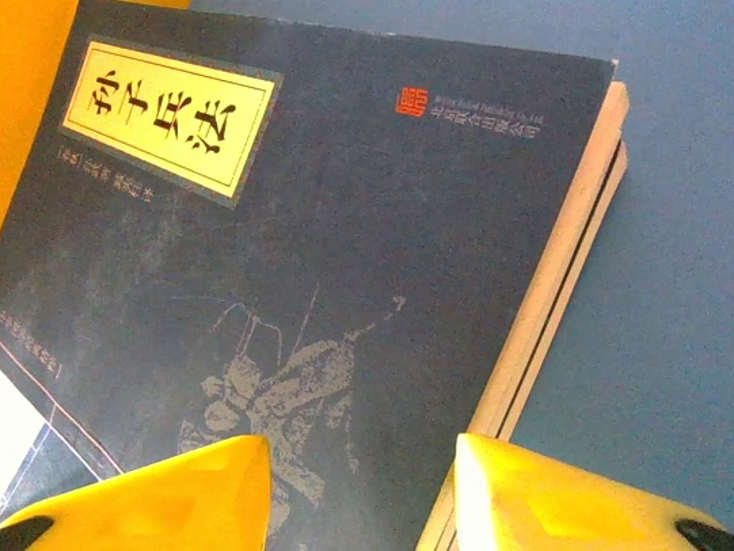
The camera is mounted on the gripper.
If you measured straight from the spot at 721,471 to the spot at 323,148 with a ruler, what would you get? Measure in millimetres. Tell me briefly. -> Around 102 mm, point to point.
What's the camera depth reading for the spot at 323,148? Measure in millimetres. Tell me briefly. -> Roughly 119 mm from the viewpoint.
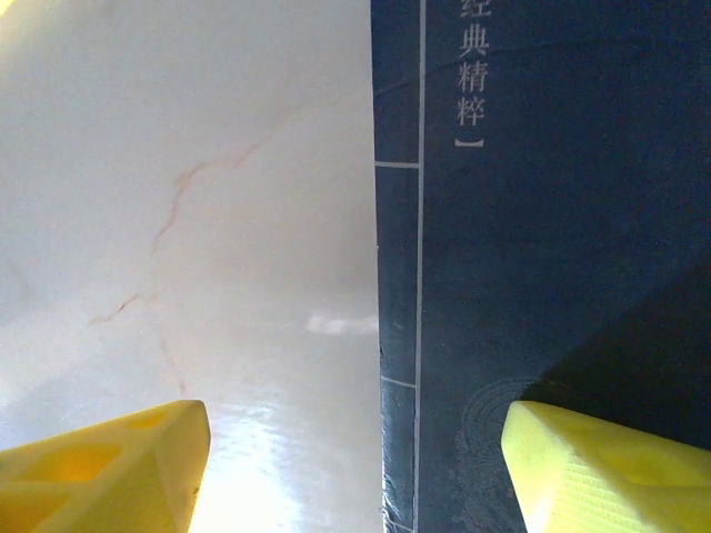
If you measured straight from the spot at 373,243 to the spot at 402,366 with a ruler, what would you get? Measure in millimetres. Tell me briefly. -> Around 28 mm, point to point.
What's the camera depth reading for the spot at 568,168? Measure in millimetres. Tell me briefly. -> Roughly 70 mm from the viewpoint.
